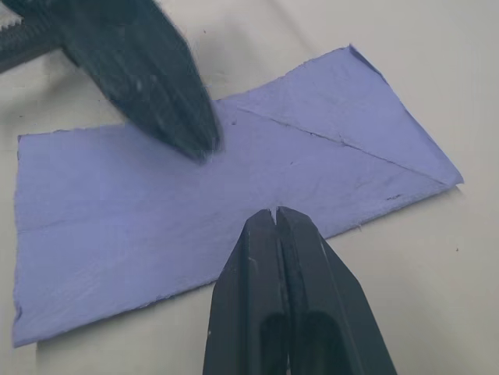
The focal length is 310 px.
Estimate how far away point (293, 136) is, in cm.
12.0
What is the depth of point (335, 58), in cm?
14.6
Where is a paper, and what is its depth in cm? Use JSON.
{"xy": [127, 226], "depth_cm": 9.8}
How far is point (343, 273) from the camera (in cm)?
6.6
